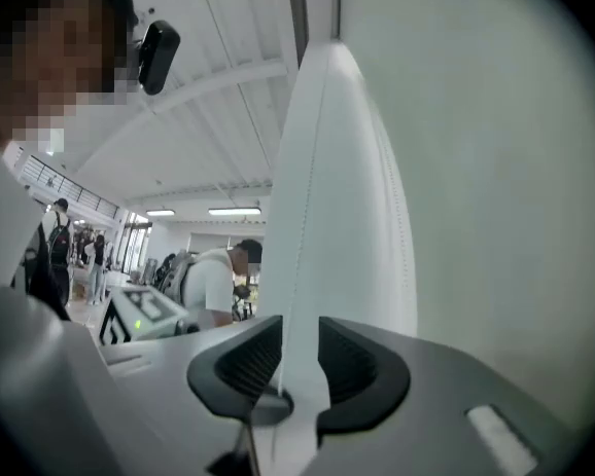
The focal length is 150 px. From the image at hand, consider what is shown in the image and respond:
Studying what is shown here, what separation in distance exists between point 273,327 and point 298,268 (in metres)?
0.105

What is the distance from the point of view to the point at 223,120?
149.2 cm

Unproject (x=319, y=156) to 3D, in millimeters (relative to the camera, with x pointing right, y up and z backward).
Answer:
(36, 134, -238)

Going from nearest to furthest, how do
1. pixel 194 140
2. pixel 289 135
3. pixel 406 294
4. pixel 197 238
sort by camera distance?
pixel 406 294 < pixel 289 135 < pixel 194 140 < pixel 197 238

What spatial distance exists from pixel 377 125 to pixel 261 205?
3.368 meters

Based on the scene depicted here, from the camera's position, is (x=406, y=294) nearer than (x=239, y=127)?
Yes

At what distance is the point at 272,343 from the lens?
88mm

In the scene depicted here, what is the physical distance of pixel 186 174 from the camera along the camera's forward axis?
2499 millimetres

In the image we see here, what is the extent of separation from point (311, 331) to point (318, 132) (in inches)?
12.68

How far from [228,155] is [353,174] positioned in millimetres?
2450

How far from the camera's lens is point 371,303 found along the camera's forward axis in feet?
0.548

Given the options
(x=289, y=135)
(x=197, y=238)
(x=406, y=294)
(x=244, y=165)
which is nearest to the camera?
(x=406, y=294)

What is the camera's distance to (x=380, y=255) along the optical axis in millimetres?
189

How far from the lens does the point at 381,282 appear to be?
0.587 ft

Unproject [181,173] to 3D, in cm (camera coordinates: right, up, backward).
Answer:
(-221.0, 125.4, -245.9)

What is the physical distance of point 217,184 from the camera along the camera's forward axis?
9.211 ft

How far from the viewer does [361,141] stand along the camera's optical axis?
24.3 cm

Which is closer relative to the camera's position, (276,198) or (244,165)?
(276,198)

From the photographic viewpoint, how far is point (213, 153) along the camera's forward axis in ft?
6.650

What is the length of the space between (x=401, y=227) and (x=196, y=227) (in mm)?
4696

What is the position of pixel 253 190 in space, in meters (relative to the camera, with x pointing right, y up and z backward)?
(-0.842, 0.917, -2.879)
